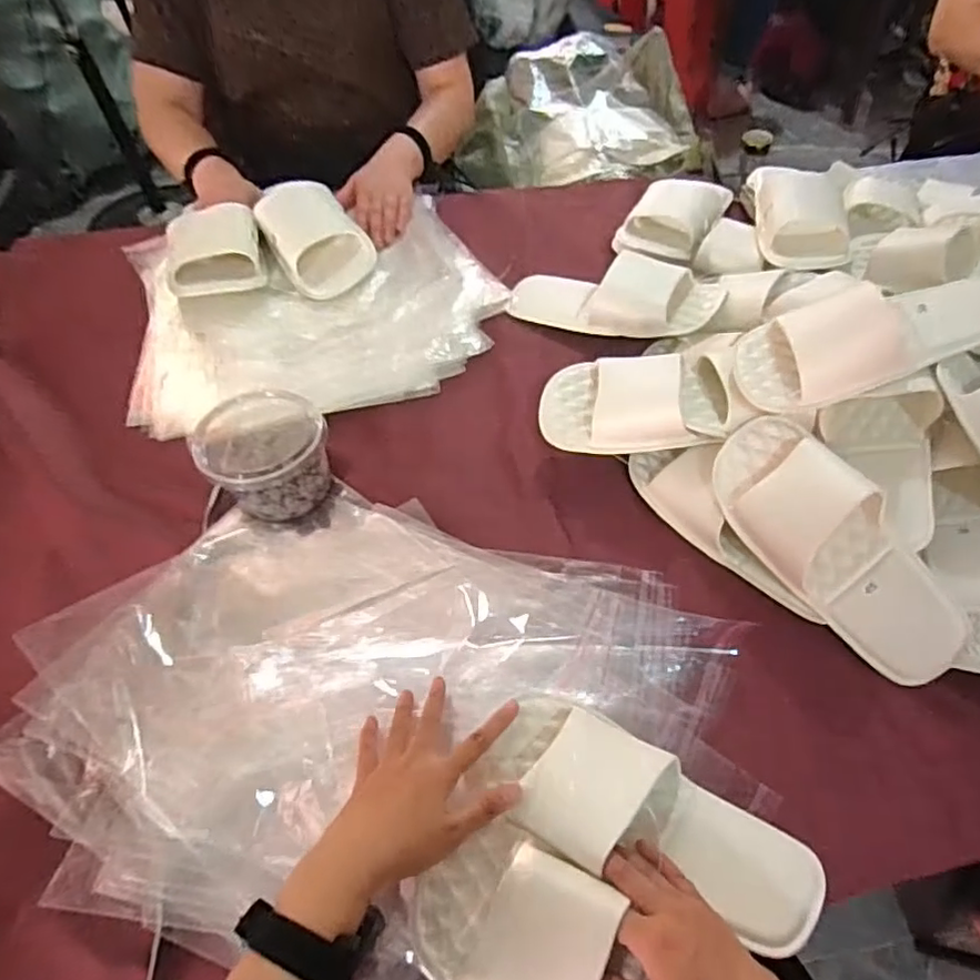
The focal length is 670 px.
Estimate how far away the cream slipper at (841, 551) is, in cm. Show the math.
Edge pixels: (729, 435), (954, 661)
True span across the view: about 28.0 cm
Span in the image = sqrt((954 - 729)^2 + (661 - 435)^2) = 319 px
Distance from the camera = focal length * true span / span in the image = 670 * 28.0 / 319 = 58.8 cm
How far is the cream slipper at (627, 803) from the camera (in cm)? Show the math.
Edge pixels: (498, 740), (818, 921)
True span across the view: about 26.5 cm
Span in the image = sqrt((818 - 498)^2 + (921 - 740)^2) = 368 px
Distance from the camera = focal length * true span / span in the image = 670 * 26.5 / 368 = 48.2 cm
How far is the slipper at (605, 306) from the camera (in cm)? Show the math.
Edge pixels: (514, 287), (723, 302)
True span across the view: about 24.8 cm
Span in the image = sqrt((723 - 514)^2 + (302 - 287)^2) = 210 px
Distance from the camera = focal length * true span / span in the image = 670 * 24.8 / 210 = 79.1 cm
